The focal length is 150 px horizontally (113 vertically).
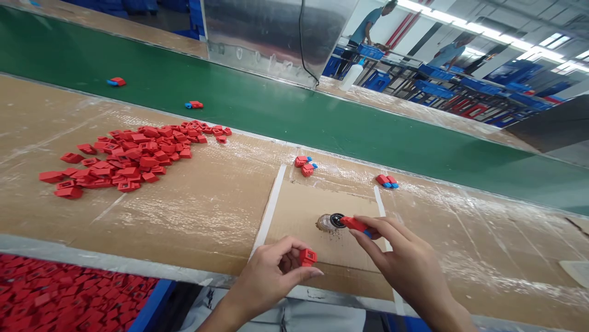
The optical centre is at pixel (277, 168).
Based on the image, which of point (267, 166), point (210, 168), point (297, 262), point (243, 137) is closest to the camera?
point (297, 262)

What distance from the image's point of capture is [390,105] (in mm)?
932

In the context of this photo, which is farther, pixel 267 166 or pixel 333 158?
pixel 333 158

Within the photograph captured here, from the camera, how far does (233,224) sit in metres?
0.27

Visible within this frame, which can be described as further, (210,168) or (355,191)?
(355,191)

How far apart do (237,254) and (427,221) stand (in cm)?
48.0

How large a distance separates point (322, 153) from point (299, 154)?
0.08 m

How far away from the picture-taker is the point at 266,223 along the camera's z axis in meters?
0.28

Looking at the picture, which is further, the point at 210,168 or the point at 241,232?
the point at 210,168

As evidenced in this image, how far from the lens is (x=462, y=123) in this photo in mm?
1051

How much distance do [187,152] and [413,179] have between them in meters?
0.69

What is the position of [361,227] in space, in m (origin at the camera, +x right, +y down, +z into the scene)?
(0.134, 0.124, 0.234)

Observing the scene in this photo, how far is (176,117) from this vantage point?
0.42 metres

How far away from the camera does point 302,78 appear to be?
0.79 m

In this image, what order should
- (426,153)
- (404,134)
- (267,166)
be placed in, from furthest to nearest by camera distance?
(404,134) → (426,153) → (267,166)

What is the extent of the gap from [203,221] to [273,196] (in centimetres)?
14.5

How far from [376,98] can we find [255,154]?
1.08 meters

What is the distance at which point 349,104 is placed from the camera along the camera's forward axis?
78.6 cm

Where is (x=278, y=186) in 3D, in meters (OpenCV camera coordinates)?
(0.001, 0.055, 0.339)

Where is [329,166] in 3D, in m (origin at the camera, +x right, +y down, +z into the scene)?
(0.152, -0.010, 0.430)

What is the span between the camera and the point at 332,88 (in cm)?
91.0

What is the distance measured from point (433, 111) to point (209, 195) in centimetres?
166.6

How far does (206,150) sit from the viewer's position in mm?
370
